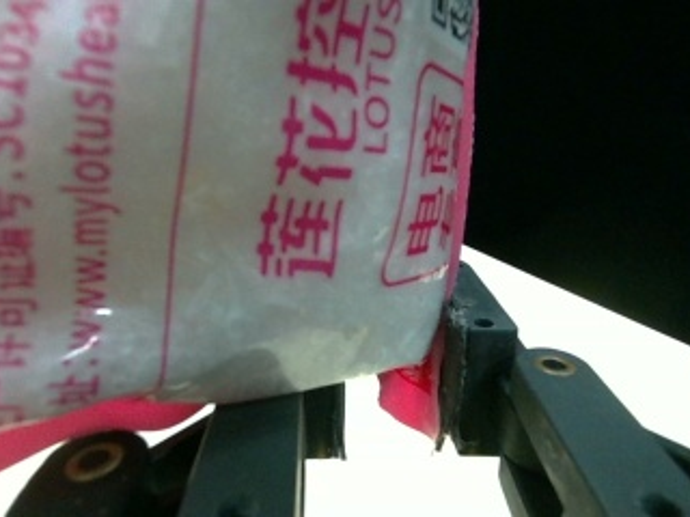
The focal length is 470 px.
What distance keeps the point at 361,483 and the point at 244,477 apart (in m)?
0.136

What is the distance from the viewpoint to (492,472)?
19.1cm

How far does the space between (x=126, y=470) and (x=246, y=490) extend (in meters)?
0.016

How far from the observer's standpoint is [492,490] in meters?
0.184

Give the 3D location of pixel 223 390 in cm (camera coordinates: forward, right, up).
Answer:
(6.4, -1.7, -1.8)

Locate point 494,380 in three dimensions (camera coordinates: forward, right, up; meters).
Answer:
(0.077, 0.025, -0.020)

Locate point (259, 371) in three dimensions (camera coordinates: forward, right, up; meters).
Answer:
(0.065, -0.012, -0.016)

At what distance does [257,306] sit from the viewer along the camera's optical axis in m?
0.063

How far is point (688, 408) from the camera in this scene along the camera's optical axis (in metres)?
0.258

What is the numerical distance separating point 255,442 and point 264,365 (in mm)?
11

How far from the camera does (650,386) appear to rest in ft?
0.883

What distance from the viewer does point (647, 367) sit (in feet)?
0.944

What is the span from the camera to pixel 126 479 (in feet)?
0.178

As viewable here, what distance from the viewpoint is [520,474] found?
73 millimetres

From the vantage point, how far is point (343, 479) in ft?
0.571

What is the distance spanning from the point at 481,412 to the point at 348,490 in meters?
0.111
